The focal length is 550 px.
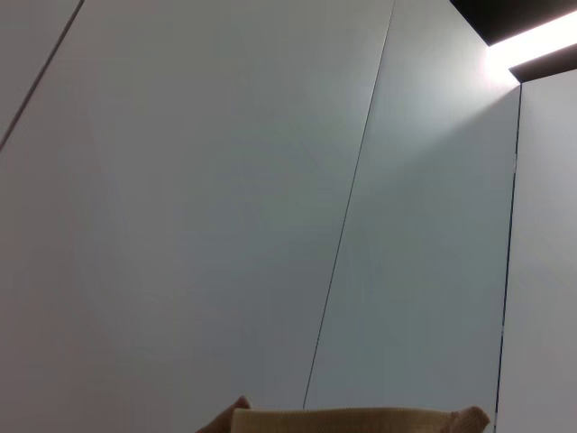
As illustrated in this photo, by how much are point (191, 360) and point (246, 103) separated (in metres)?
0.291

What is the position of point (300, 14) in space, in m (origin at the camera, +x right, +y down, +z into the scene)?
(0.024, -0.268, 0.724)

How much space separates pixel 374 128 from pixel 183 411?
48.1 cm

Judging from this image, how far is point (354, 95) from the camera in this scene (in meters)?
0.779

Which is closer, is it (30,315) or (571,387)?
(30,315)

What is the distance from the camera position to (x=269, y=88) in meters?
0.659

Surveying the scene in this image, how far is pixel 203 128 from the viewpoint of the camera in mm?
578

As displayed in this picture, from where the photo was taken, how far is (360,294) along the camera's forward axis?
0.704m

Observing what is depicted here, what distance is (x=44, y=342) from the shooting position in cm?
43.2

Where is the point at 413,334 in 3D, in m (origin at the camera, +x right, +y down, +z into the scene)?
(0.181, 0.160, 0.765)

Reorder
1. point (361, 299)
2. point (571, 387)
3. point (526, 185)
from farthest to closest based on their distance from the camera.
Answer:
1. point (526, 185)
2. point (571, 387)
3. point (361, 299)

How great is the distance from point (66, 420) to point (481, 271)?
27.85 inches

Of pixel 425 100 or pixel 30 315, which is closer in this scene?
pixel 30 315

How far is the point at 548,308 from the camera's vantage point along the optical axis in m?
0.895

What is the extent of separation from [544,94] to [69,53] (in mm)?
980

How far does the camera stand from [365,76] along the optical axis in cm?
80.6

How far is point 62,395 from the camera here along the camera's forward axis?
434 mm

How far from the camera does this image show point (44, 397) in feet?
1.393

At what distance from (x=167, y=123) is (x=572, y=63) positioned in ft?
7.229

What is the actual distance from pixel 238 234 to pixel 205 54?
19.8cm

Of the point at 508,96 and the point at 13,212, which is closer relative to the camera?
the point at 13,212

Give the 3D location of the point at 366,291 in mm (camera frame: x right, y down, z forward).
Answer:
(109, 95, 714)

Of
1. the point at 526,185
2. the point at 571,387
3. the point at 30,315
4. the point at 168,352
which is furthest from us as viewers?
the point at 526,185
